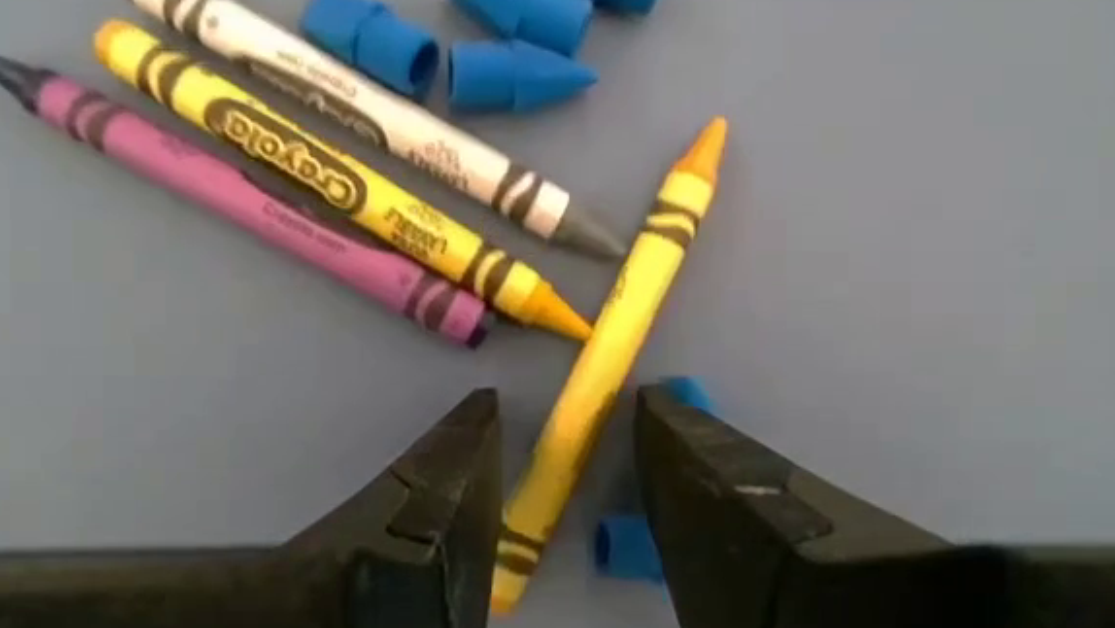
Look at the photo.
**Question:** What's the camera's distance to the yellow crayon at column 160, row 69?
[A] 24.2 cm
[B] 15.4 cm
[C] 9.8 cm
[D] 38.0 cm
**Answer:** C

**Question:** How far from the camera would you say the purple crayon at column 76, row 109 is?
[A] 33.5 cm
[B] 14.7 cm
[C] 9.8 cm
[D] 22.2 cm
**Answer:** C

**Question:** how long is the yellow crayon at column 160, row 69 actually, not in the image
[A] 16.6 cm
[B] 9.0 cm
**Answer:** B

